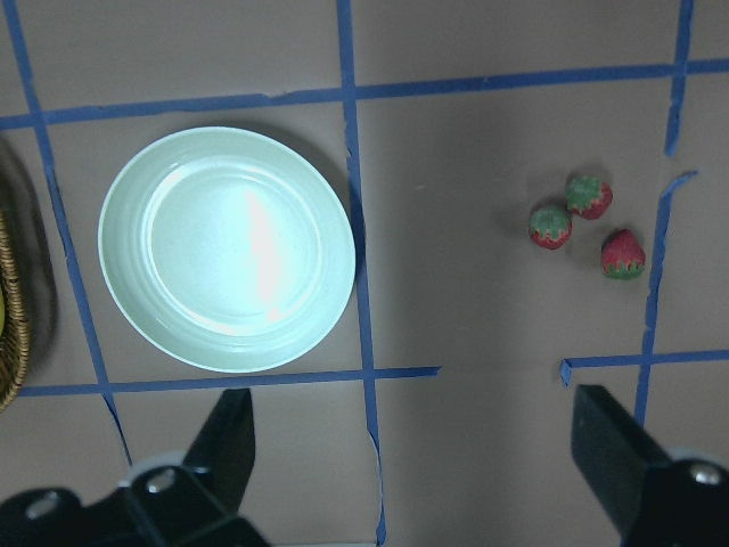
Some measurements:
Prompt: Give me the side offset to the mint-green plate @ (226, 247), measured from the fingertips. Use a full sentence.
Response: Centering the tool tip on the mint-green plate @ (226, 247) calls for a sideways translation of 13.6 cm to the left.

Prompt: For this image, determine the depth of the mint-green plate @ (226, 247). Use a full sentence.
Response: The estimated depth of the mint-green plate @ (226, 247) from the camera is 42.9 cm.

